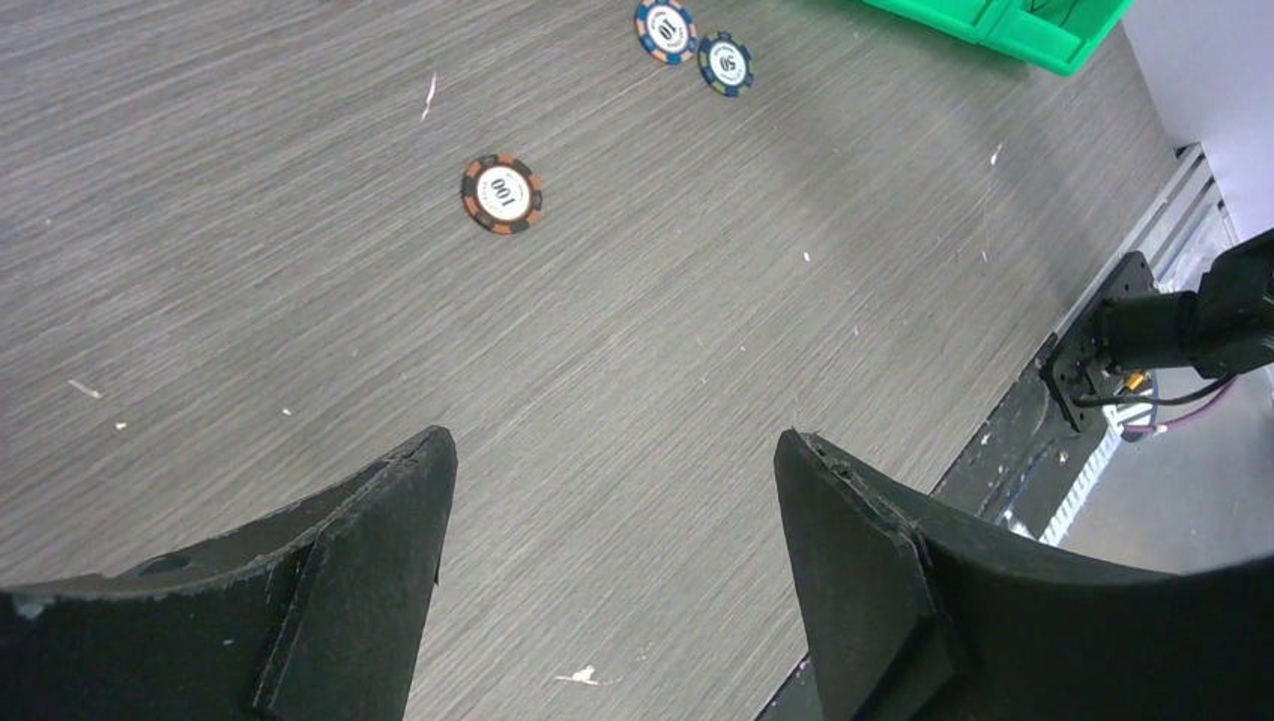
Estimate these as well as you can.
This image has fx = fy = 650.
How wide is the poker chip at pixel <502, 194>, so I know how far to open the claw? Report lengths in mm.
Answer:
40
How far away does the poker chip at pixel <502, 194> sit from the point where this was shot? Report lengths in mm.
Answer:
321
